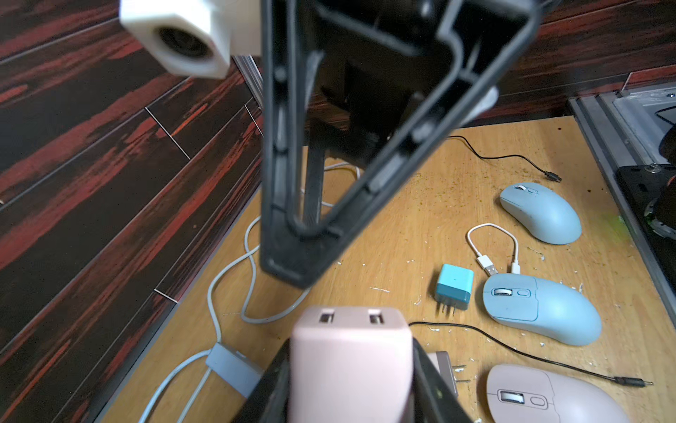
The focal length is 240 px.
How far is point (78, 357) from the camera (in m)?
0.354
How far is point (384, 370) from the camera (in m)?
0.073
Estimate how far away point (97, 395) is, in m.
0.373
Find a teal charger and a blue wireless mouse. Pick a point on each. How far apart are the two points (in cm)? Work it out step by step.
Teal charger: at (454, 282), depth ~ 30.2 cm
Blue wireless mouse: at (533, 304), depth ~ 26.0 cm
Offset across the image ~ 6.9 cm
Depth offset = 30.2 - 26.0 = 4.2 cm
Distance = sqrt(offset across the image**2 + depth offset**2) = sqrt(6.9**2 + 4.2**2) = 8.1 cm
